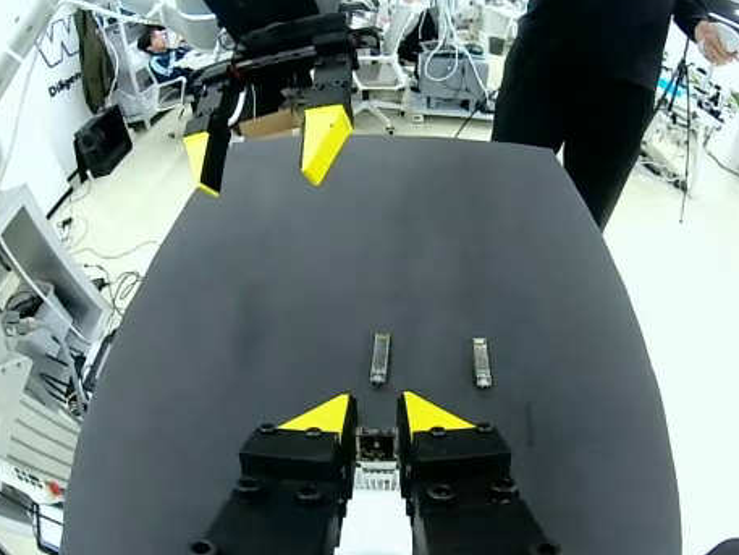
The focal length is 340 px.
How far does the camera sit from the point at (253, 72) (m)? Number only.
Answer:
0.196
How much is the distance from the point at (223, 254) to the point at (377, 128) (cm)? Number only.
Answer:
211.8
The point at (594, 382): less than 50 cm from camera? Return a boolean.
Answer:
True
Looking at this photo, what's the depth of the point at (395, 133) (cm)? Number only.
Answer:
223.1
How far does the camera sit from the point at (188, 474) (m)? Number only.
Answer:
0.258
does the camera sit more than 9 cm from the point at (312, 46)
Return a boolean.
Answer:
True
